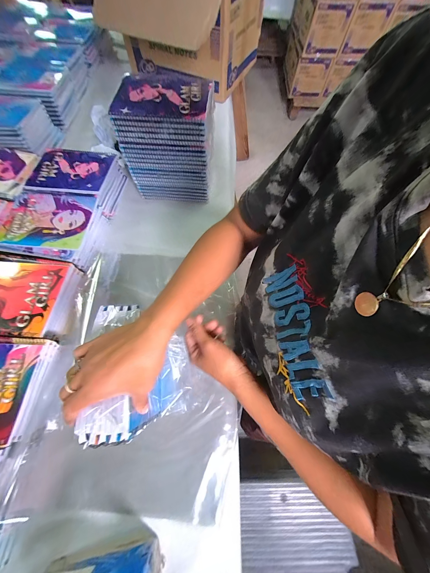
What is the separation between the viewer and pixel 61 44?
2.720 ft

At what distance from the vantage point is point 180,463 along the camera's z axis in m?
0.378

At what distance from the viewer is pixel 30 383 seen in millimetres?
363

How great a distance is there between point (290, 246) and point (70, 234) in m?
0.474

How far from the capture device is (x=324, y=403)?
191 mm

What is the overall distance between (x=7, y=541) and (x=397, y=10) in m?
2.897

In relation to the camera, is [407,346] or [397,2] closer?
[407,346]

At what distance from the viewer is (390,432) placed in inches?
5.80

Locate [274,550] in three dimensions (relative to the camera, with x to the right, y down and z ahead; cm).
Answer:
(17.4, 76.6, 63.6)

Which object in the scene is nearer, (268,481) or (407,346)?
(407,346)

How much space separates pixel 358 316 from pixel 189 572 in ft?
1.522

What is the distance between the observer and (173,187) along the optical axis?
1.905 ft

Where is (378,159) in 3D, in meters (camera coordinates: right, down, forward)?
(0.117, -0.091, 0.152)

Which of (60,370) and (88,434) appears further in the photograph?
(60,370)

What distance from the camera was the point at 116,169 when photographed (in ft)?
1.951

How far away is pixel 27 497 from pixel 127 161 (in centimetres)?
66.2

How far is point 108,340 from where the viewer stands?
0.804 ft

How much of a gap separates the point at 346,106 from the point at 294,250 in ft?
0.389

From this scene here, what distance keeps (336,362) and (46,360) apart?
0.455 m

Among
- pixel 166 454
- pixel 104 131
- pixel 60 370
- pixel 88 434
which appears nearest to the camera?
pixel 88 434

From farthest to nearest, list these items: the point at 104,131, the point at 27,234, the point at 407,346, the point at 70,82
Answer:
the point at 70,82, the point at 104,131, the point at 27,234, the point at 407,346

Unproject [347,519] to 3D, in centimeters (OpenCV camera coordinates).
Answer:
(14.1, 24.8, 23.3)

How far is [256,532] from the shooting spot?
0.652m
